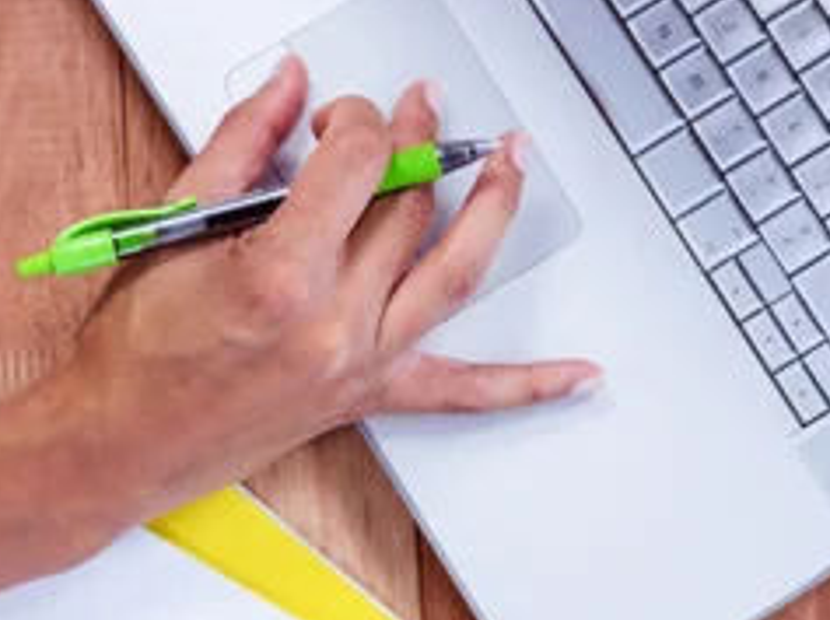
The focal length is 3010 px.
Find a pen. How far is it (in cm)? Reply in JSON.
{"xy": [225, 215], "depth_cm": 86.2}
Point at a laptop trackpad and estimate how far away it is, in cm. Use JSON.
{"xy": [383, 75], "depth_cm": 90.0}
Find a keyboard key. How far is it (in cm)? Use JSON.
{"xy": [579, 15], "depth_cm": 89.3}
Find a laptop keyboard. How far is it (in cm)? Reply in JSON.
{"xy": [733, 26], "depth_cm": 88.8}
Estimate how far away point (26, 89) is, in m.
0.928
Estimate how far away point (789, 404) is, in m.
0.880
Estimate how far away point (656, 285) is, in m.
0.886
